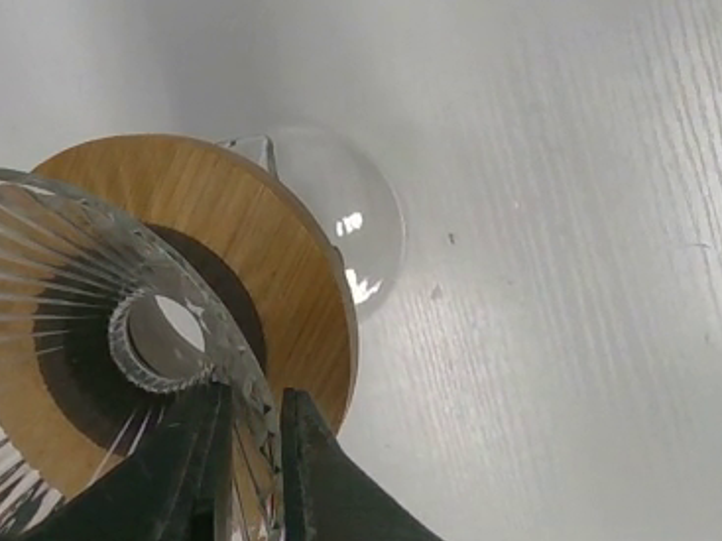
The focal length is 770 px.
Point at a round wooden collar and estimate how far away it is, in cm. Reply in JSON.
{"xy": [233, 221], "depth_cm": 16.4}
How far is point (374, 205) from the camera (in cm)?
30.5
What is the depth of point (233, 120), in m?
0.311
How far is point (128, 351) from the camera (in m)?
0.192
